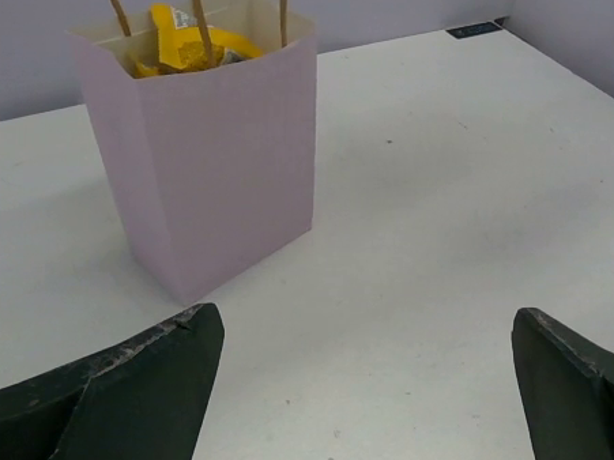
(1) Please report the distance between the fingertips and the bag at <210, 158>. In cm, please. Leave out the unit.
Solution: 27.2
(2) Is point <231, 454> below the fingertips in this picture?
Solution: yes
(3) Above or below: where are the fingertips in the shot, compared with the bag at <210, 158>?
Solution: below
